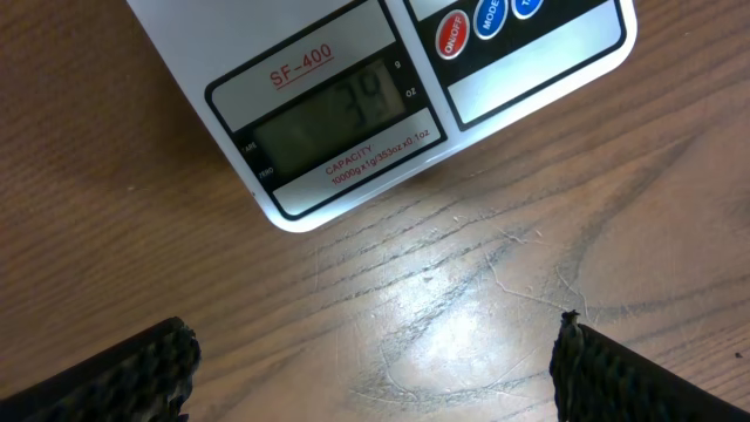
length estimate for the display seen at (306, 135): 5.1 centimetres
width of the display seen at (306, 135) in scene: 2.1 centimetres
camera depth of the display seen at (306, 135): 13.6 centimetres
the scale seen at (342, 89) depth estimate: 13.2 centimetres
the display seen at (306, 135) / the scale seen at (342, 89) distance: 2.1 centimetres
